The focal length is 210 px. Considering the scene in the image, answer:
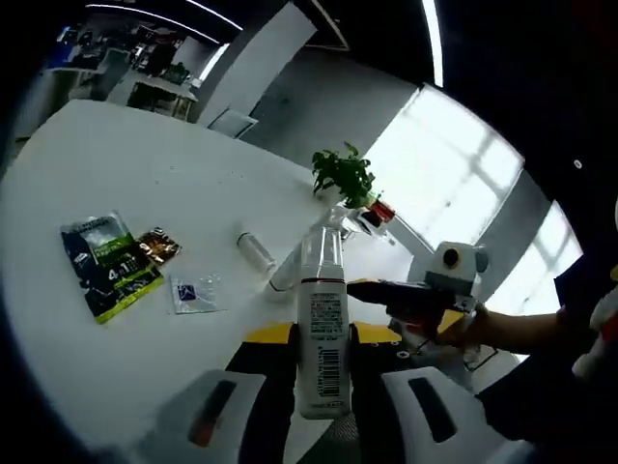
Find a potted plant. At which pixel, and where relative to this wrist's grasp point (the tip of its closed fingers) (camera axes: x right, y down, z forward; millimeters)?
(345, 174), offset (161, -334, 865)

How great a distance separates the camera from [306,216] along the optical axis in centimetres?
75.8

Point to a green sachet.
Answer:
[106, 261]

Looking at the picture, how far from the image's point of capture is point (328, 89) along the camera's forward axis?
264.9 centimetres

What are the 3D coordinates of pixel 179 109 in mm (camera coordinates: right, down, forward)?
(-2062, -1860, 2210)

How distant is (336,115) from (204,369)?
10.204ft

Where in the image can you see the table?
(116, 174)

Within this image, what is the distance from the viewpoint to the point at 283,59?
2161 mm

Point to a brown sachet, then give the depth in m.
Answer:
[157, 245], 0.243 m

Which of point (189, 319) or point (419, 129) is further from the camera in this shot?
point (419, 129)

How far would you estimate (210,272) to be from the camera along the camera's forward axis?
28.4 centimetres

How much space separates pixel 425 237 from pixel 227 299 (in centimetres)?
245.8

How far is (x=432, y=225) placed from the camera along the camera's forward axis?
85.77 inches

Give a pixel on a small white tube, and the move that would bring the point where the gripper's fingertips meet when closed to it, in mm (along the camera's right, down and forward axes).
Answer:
(256, 249), offset (-102, -16, 239)

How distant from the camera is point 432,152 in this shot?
83.48 inches

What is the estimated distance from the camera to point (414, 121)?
219.0 centimetres

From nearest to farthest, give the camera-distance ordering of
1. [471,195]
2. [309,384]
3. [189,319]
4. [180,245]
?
[309,384], [189,319], [180,245], [471,195]

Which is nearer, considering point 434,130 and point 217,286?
point 217,286

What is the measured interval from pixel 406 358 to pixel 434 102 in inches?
121.92

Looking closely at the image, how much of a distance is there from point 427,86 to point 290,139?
228.1cm

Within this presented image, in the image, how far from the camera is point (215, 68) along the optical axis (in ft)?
6.414

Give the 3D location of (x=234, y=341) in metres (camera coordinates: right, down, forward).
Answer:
(-0.102, 0.141, 0.220)

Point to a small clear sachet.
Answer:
(192, 293)
